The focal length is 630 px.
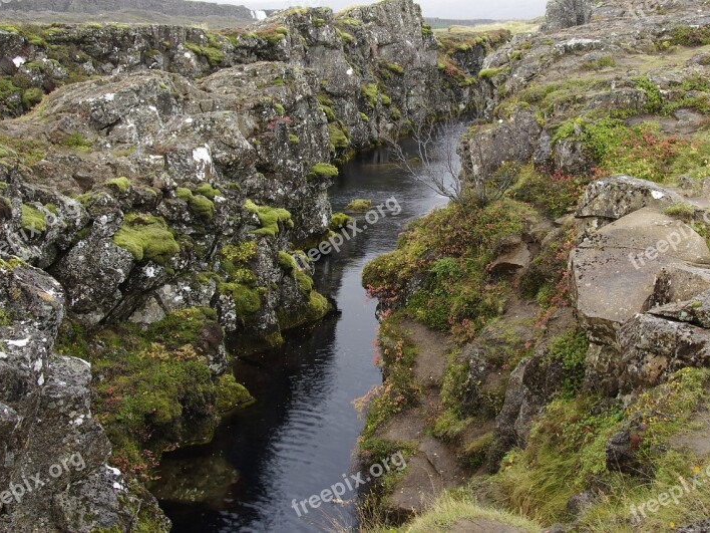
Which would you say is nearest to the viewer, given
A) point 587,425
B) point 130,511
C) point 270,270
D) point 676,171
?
point 587,425

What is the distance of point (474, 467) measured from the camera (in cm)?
2265

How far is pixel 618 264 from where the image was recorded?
18.3 metres

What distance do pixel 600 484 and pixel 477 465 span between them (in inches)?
370

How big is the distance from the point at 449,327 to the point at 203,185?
53.9 feet

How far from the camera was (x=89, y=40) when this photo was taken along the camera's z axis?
63.4 metres

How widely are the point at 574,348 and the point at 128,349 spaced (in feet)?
69.7

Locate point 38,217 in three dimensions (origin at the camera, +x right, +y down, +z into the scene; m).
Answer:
(-13.44, -2.09, 26.94)

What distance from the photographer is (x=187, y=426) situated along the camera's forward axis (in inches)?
1191

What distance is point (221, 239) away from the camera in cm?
3858

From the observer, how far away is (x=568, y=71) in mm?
43030

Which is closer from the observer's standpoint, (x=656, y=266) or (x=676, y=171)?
(x=656, y=266)

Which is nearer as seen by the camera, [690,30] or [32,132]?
[32,132]

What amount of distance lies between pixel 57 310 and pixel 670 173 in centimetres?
2520

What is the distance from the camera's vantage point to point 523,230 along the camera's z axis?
30.3 meters

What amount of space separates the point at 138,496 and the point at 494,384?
14244 millimetres

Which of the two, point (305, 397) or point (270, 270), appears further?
point (270, 270)

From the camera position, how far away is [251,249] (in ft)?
132

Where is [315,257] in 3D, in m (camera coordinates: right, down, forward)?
(-3.46, -0.79, 55.01)

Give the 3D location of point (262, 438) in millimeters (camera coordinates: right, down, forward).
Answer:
(-4520, 8370, 30665)

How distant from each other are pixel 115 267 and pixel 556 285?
1957 centimetres

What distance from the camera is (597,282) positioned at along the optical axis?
18.0 m

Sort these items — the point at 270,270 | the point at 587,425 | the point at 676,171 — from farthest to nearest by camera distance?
1. the point at 270,270
2. the point at 676,171
3. the point at 587,425
